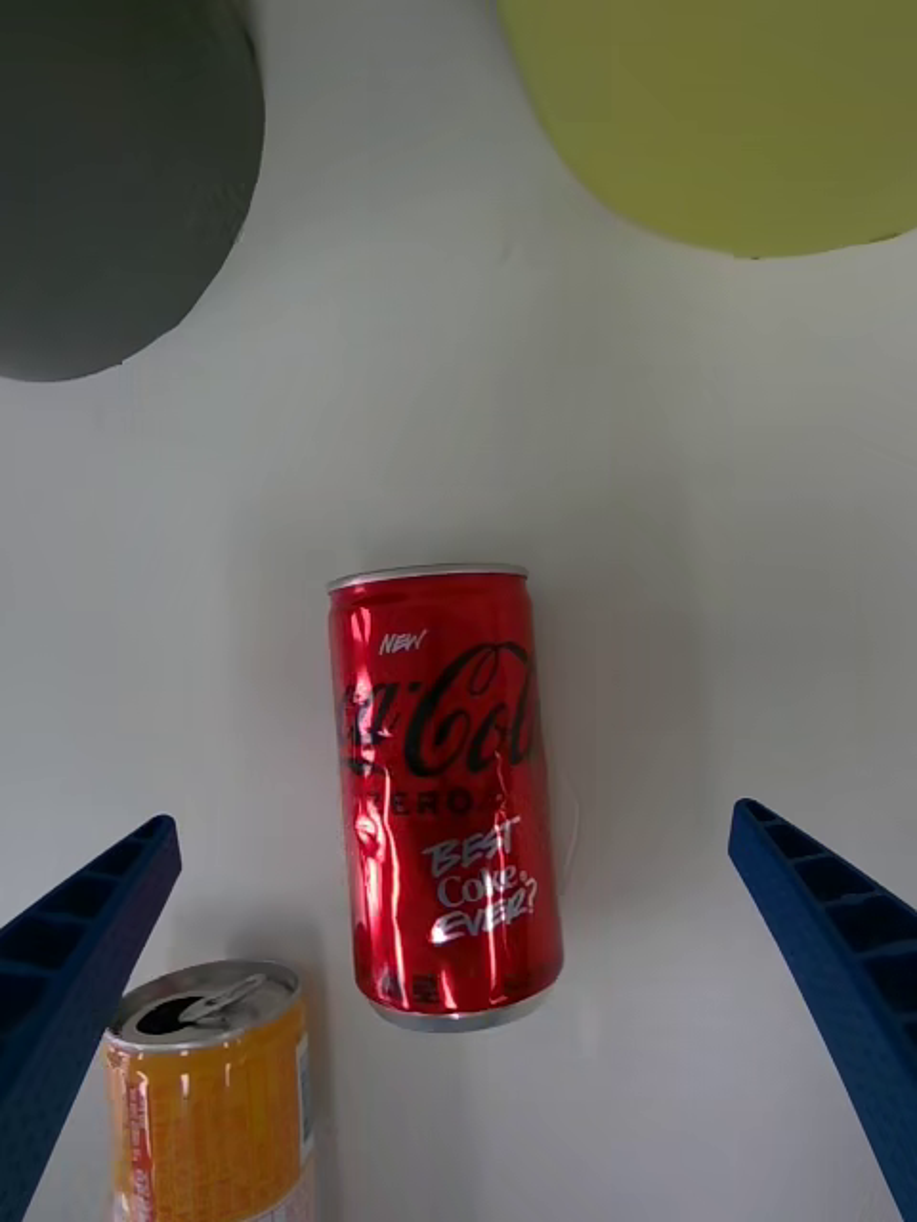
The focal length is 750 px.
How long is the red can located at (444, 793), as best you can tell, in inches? roughly 4.1 inches
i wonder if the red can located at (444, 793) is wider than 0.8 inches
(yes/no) yes
